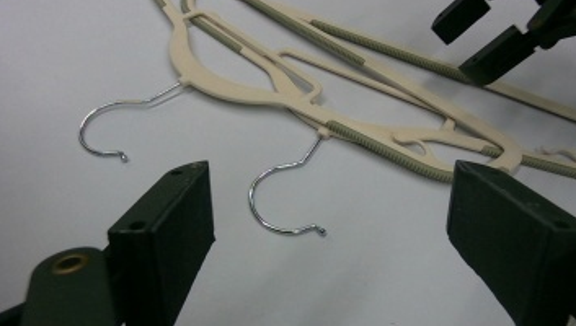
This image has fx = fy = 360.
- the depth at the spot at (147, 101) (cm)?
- Depth: 25.8 cm.
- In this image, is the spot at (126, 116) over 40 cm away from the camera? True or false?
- False.
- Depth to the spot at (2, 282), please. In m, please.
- It's about 0.175 m away.
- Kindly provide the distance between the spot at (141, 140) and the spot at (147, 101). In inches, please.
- It's about 1.5 in.
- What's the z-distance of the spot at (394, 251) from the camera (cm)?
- Looks like 19.2 cm.
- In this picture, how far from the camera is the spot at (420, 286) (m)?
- 0.181 m, roughly.
